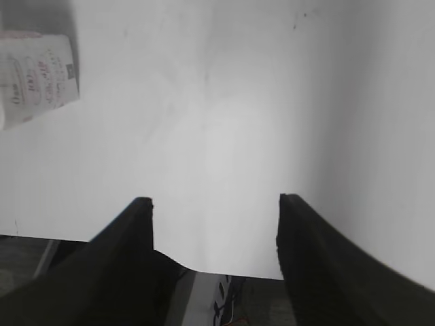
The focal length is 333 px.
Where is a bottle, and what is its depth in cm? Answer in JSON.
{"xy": [37, 61], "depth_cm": 21.5}
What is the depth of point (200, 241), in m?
0.32
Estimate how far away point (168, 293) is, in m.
0.66
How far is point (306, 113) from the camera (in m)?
0.26
